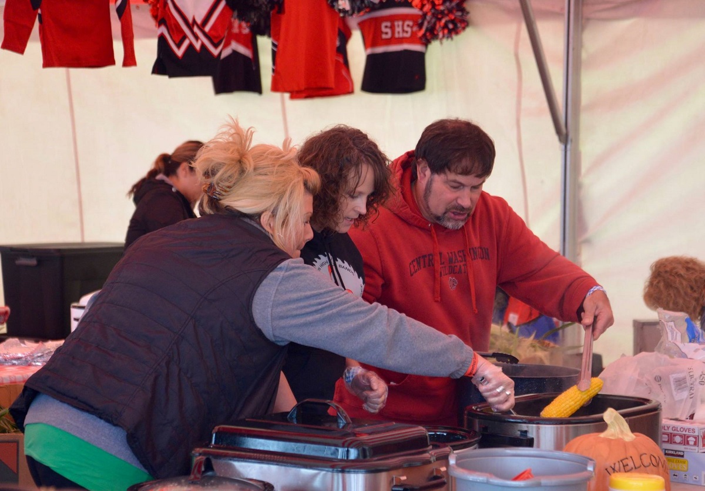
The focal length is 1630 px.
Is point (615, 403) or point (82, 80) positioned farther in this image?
point (82, 80)

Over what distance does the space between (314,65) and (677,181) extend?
6.17 feet

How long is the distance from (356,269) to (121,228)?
20.3ft

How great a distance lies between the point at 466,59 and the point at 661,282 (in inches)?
79.5

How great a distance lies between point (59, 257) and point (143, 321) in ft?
20.0

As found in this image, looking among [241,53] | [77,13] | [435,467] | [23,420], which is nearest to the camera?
[435,467]

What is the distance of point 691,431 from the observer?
12.6 ft

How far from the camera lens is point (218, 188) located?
11.0 feet

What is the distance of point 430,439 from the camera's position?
347 centimetres

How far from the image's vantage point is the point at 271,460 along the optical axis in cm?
277

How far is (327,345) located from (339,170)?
3.26 ft

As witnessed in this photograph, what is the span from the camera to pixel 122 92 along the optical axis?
32.3 ft

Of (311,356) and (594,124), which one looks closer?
(311,356)

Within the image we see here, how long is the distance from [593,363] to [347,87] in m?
2.59

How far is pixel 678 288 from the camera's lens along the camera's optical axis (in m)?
6.88

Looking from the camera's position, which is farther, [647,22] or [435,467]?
[647,22]

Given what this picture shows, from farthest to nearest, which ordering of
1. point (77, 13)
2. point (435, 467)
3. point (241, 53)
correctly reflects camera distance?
point (241, 53) → point (77, 13) → point (435, 467)

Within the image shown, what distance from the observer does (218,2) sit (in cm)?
776

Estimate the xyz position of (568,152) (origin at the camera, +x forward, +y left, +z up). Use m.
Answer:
(8.03, -1.07, 0.46)

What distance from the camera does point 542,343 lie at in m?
7.23

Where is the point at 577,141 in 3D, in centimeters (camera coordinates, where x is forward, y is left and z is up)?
(803, -111, 51)

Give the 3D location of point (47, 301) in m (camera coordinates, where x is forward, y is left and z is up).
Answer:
(9.23, 1.73, -0.32)

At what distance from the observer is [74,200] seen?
402 inches
